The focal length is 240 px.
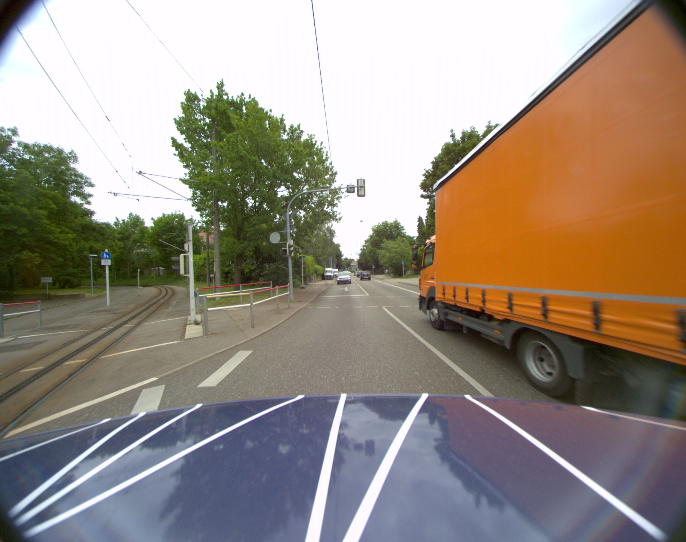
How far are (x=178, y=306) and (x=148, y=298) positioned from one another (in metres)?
8.69

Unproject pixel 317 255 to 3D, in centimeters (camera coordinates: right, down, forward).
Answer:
(-606, -414, 5547)

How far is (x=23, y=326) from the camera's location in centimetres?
981

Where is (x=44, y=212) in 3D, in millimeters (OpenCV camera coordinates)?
(-21518, -4386, 17277)

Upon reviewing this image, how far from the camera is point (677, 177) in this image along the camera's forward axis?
1.59 m

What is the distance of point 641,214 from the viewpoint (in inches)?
70.0

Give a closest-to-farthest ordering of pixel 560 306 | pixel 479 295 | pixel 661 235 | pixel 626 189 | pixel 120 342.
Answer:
pixel 661 235, pixel 626 189, pixel 560 306, pixel 479 295, pixel 120 342

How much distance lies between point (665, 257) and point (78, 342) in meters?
11.2

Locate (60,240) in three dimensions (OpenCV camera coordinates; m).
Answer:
(-21.74, -2.56, 18.44)

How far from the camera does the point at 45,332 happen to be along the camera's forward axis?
26.0 ft

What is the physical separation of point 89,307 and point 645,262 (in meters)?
23.4

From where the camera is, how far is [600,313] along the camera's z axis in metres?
2.01

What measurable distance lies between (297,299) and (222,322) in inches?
249

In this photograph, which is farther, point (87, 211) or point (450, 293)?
point (87, 211)

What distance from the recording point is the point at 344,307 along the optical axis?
434 inches

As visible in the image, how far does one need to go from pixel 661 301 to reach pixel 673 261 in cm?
27

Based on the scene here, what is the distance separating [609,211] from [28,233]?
2785 cm

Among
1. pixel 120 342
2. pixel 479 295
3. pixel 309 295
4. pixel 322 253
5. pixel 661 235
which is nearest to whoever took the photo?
pixel 661 235

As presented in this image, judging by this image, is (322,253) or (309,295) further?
(322,253)

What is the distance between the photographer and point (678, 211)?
5.20ft

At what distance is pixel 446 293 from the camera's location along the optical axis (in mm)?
5488

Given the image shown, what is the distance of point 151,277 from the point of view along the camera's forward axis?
53942 millimetres

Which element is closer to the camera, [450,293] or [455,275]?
[455,275]
